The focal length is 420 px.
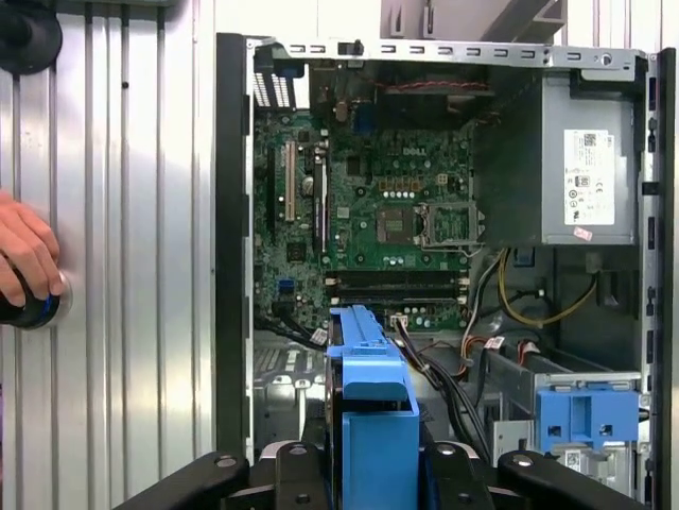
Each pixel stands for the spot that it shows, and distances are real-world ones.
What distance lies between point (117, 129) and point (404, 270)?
366 mm

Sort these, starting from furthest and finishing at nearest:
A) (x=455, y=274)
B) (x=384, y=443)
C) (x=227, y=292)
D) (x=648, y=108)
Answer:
1. (x=455, y=274)
2. (x=648, y=108)
3. (x=227, y=292)
4. (x=384, y=443)

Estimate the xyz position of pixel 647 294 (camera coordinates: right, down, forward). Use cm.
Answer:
(25.0, 2.8, 33.5)

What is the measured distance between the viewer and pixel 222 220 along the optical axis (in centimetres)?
31.0

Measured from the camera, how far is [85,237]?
0.48 m

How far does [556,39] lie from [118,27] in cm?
51.8

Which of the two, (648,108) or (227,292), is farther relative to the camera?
(648,108)

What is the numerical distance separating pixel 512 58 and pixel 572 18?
0.895 ft

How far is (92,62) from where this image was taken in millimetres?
476

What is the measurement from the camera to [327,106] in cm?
44.2

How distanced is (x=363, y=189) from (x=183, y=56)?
0.26 meters

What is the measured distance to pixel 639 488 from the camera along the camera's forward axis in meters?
0.34

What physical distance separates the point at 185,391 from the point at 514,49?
1.544 ft

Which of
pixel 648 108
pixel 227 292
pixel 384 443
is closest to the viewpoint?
pixel 384 443

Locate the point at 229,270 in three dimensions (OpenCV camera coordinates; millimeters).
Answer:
(-79, 8, 311)

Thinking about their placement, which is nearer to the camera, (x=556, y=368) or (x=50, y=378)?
(x=556, y=368)

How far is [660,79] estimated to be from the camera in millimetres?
334

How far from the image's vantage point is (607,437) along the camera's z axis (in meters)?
0.33

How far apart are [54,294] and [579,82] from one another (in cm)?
54.0

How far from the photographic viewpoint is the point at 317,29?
0.49 metres

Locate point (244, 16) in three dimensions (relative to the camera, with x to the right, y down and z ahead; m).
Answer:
(-0.108, -0.283, 0.485)

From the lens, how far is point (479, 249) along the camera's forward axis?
0.46 metres

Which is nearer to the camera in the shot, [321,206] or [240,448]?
[240,448]
